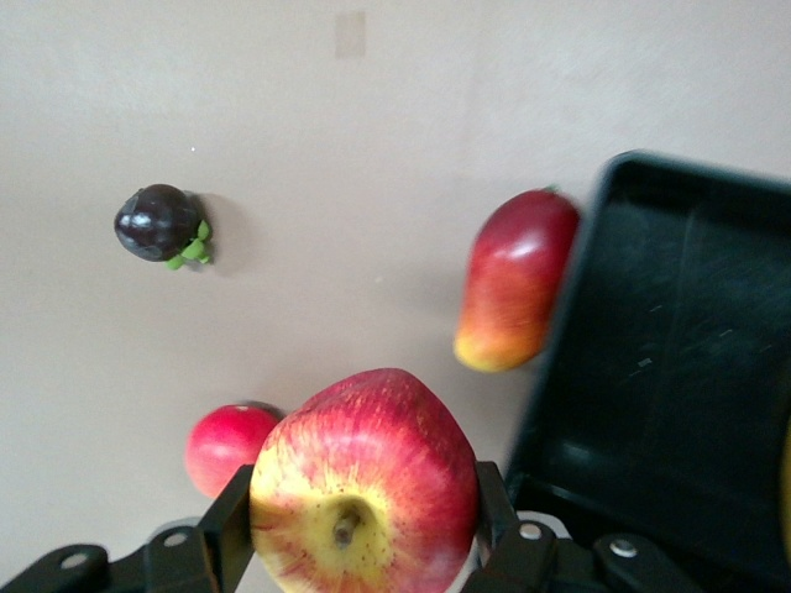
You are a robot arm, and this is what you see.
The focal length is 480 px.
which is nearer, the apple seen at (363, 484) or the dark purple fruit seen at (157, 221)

apple

